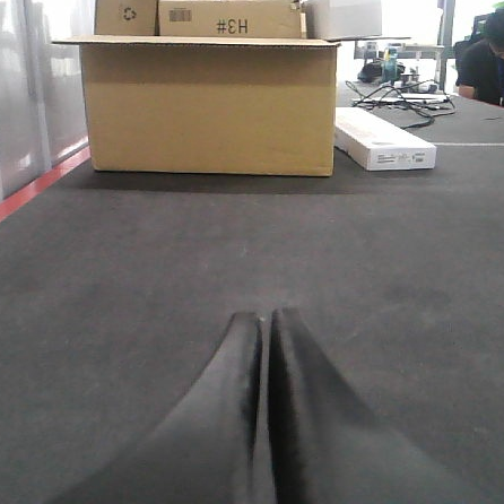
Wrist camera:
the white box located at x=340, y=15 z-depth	34 inches
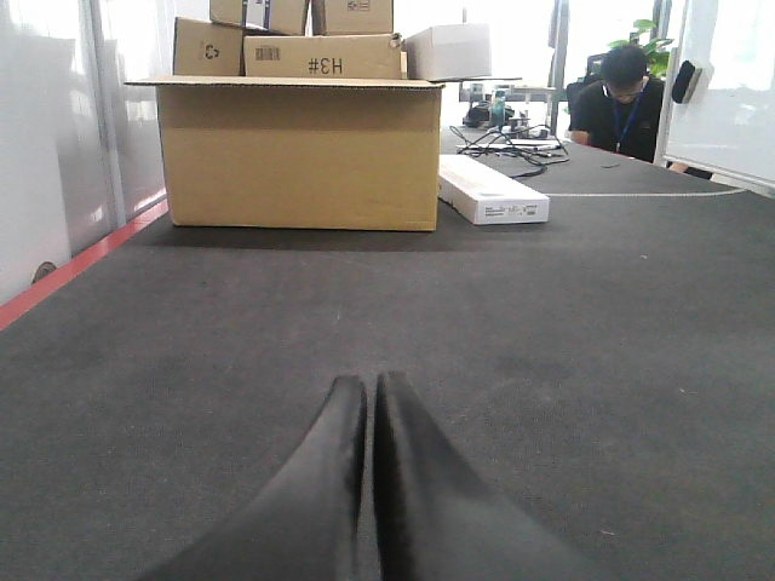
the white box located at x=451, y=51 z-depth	33 inches
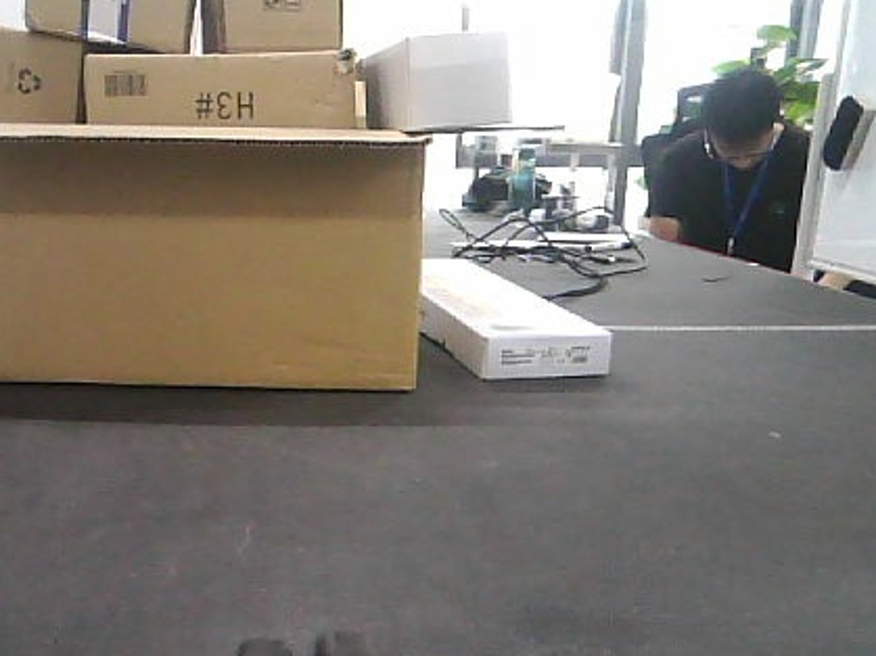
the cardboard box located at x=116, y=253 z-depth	38 inches
